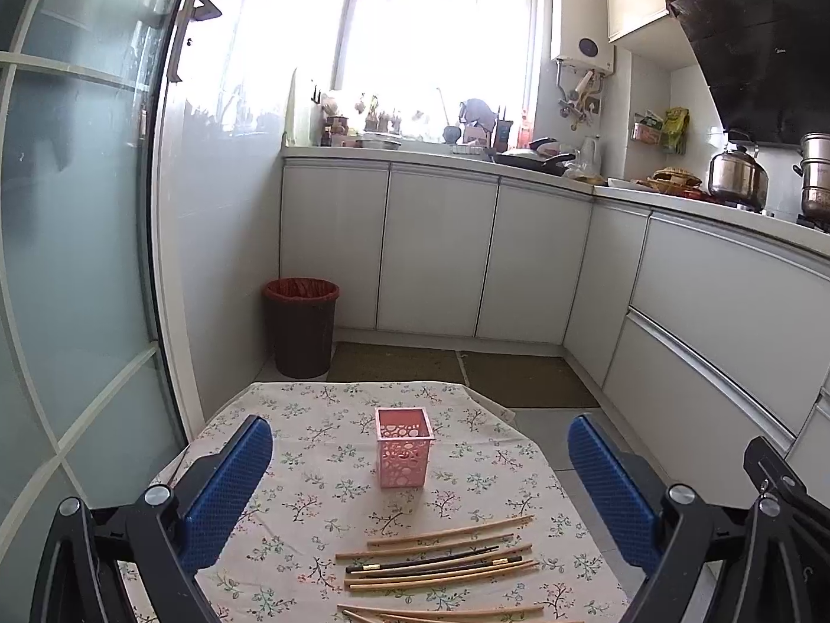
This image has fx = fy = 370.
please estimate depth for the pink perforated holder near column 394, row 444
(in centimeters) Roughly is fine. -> 47 cm
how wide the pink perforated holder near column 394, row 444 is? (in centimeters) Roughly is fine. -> 7 cm
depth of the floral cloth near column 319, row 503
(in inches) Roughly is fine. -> 18 in
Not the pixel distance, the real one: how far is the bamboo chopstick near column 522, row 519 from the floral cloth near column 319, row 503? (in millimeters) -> 295 mm
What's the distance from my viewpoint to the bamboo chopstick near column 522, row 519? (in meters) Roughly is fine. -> 0.46 m
